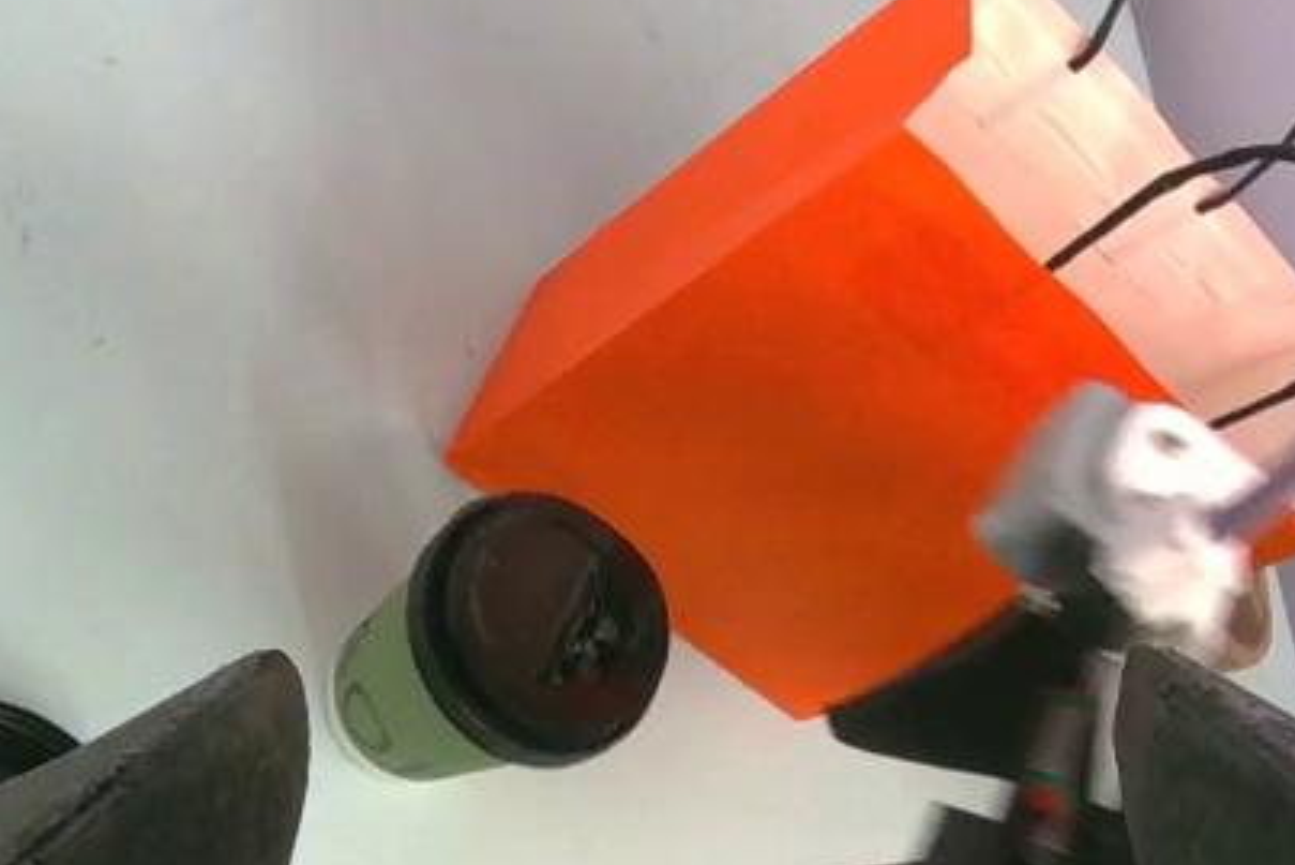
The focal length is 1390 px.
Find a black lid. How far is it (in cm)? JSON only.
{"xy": [531, 609], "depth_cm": 43.0}
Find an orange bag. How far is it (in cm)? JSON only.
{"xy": [788, 361], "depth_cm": 45.4}
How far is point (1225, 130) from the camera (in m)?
1.095
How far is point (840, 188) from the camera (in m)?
0.393
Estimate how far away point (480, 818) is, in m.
0.532
